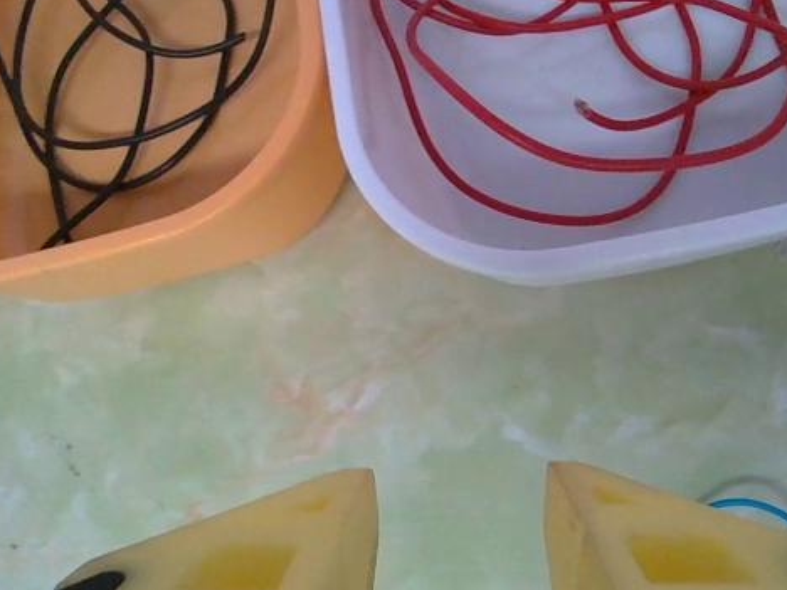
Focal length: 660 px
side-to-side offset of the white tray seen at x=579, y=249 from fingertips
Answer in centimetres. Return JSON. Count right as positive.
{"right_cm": 2.7}

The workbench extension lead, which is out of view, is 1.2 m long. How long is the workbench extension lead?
The workbench extension lead is 1.2 m long.

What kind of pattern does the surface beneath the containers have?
A mottled, marble-like pattern

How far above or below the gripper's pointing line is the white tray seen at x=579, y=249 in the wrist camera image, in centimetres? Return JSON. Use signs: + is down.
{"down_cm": -0.9}

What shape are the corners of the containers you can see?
Rounded

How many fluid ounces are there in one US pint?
There are 16 US fluid ounces in one US pint.

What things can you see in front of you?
Two plastic containers, wires and your gripper fingers

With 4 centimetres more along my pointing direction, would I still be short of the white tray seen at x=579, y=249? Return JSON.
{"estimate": true}

